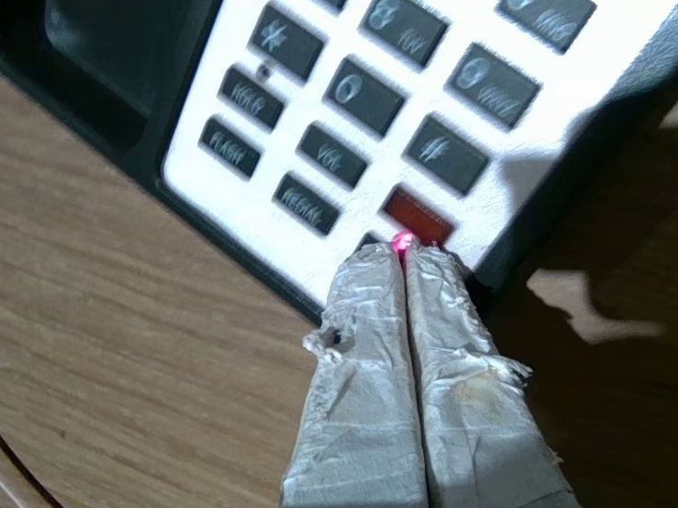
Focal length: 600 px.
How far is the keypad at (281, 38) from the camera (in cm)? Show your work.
Physical size ≈ 1.3 cm
Endpoints: (258, 21), (314, 62)
Size in the image = √((314 - 258)² + (62 - 21)²) = 69 px
Distance from the camera = focal length × physical size / size in the image = 600 × 1.3 / 69 = 11.3 cm
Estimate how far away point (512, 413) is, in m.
0.085
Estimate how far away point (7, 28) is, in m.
0.146
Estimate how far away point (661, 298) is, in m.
0.134
